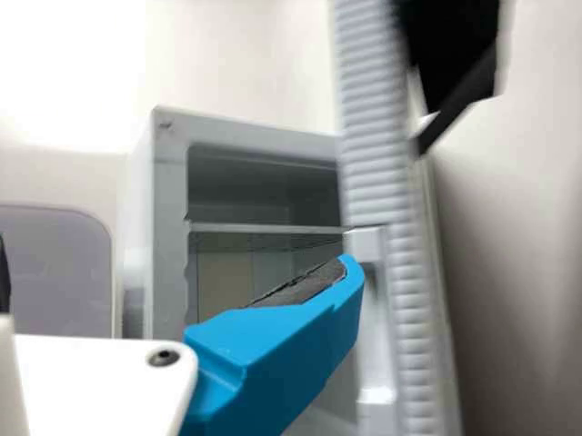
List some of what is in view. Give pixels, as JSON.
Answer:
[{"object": "door", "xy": [374, 336]}, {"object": "incubator", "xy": [168, 227]}]

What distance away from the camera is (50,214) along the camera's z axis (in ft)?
1.075
